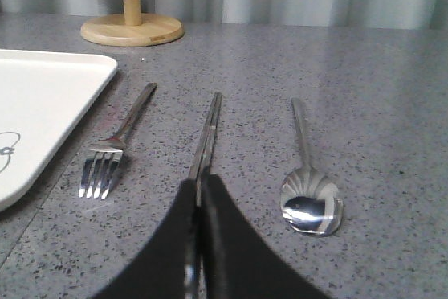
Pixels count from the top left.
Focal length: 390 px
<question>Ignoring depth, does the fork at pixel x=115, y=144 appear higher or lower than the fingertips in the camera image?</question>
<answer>higher</answer>
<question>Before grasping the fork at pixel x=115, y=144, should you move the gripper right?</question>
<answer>nope</answer>
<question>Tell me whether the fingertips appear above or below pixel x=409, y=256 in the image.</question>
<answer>above</answer>
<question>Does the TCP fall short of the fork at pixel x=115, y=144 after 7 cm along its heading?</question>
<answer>yep</answer>
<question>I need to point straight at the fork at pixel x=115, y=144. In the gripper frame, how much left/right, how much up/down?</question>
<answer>6.3 cm left, then 6.5 cm down</answer>
